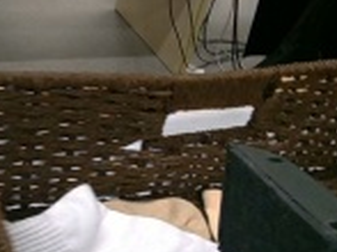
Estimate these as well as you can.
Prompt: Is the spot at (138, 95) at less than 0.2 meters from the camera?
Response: No.

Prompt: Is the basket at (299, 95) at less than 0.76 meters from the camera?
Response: Yes.

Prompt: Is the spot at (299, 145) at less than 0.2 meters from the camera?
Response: No.

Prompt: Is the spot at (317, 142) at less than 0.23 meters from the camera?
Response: No.

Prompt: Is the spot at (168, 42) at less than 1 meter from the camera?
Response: No.

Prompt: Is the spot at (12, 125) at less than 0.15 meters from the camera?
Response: No.

